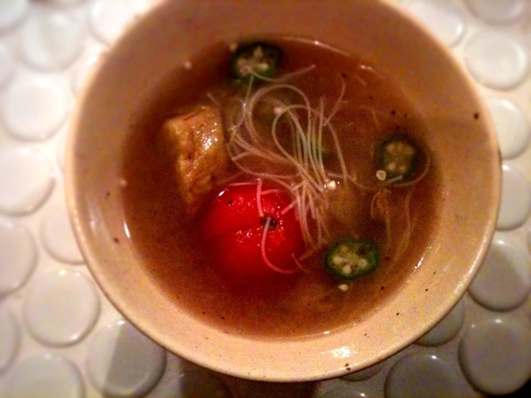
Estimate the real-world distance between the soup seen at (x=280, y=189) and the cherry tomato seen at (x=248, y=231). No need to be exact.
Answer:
16 mm or so.
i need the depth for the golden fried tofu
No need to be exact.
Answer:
Approximately 215 mm.
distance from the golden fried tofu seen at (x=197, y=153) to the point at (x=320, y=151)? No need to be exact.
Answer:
Estimated: 35 mm.
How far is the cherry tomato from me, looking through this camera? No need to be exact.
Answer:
It's about 207 mm away.
